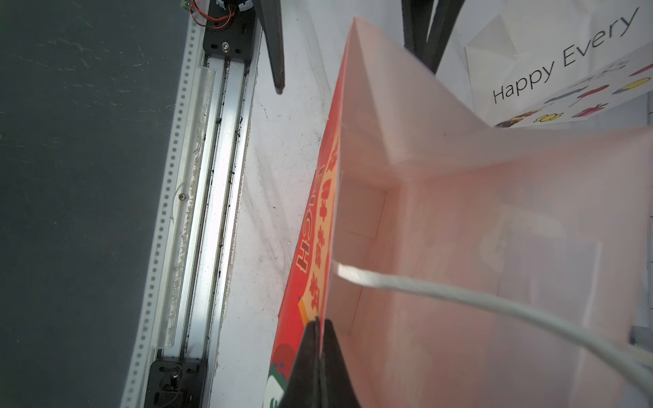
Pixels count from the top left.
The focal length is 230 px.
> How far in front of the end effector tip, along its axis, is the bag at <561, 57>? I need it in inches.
Approximately 9.6in.
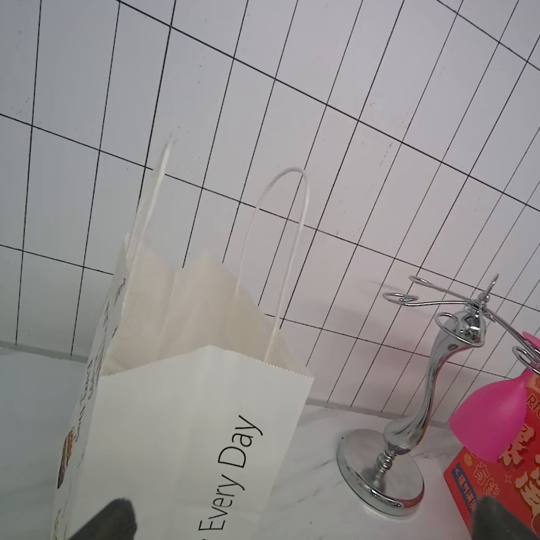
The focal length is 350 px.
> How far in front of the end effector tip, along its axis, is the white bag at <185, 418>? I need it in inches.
Approximately 3.8in.
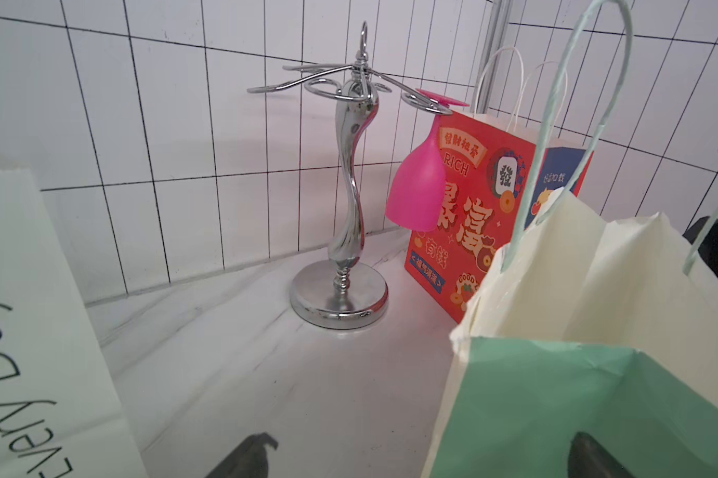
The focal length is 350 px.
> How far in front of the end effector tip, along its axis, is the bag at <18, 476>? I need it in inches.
Approximately 1.3in.
